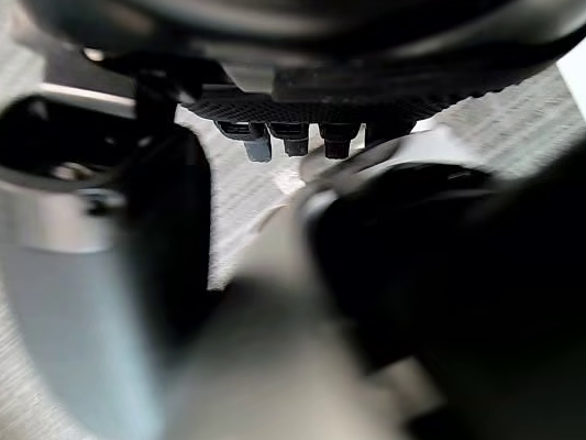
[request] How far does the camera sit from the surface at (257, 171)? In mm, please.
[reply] approx. 622 millimeters
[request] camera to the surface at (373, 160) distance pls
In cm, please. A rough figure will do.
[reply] approx. 15 centimeters
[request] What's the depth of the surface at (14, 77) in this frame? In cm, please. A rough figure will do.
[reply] approx. 60 centimeters
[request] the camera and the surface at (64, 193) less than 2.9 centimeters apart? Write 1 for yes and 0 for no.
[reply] 0
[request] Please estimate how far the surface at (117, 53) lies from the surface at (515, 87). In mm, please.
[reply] approx. 715 millimeters
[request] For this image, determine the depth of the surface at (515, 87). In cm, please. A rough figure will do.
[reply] approx. 58 centimeters
